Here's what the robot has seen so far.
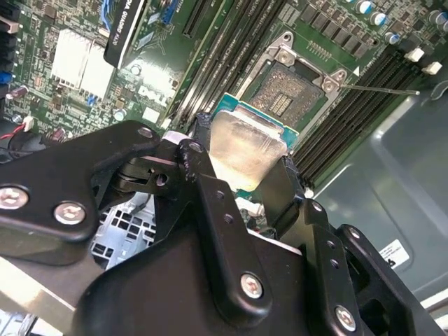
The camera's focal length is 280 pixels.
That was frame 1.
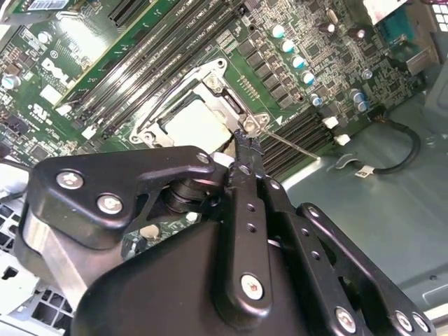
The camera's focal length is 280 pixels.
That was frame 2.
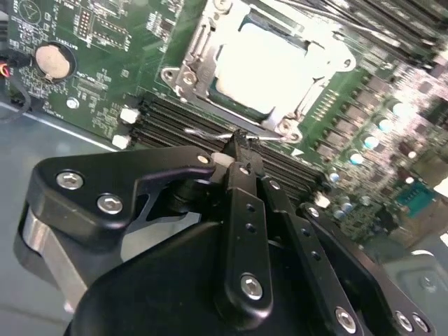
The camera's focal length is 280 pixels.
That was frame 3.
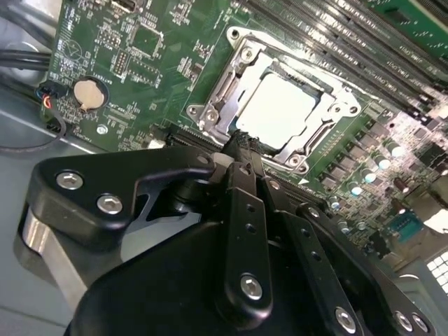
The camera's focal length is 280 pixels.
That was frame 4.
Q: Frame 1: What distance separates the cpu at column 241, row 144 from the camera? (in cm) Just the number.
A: 14.4
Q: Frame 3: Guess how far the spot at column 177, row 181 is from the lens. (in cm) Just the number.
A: 10.4
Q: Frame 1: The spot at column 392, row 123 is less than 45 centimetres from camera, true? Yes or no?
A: Yes
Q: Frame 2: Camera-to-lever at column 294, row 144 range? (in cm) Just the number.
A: 24.1
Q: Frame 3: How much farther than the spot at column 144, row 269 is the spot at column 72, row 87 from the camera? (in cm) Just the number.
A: 11.8
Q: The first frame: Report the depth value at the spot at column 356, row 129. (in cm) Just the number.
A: 25.5
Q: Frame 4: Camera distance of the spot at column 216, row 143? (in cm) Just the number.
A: 20.5
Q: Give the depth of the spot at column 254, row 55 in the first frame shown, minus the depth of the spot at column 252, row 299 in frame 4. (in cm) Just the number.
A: 16.1
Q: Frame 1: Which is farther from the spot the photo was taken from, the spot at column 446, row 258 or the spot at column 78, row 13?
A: spot at column 78, row 13
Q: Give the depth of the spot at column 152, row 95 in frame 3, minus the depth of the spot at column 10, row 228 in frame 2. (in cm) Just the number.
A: -8.6
